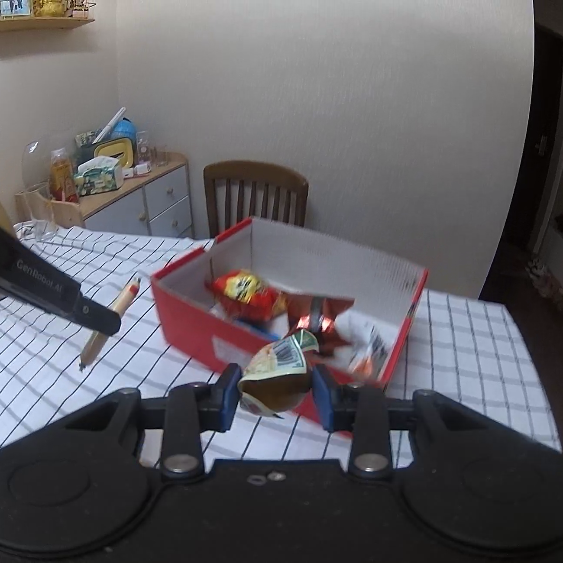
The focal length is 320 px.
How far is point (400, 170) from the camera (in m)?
1.02
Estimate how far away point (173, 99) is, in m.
1.06
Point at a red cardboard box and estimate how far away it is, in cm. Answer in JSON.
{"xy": [300, 260], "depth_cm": 48.5}
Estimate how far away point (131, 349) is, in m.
0.40
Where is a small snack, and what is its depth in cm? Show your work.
Location: (242, 294)
Edge pixels: (225, 312), (265, 284)
Apparent size = sqrt((265 - 225)**2 + (312 - 284)**2) = 49 px
Real size ~ 6.6 cm
Distance from the camera = focal length * real size / apparent size = 320 * 6.6 / 49 = 43.1 cm
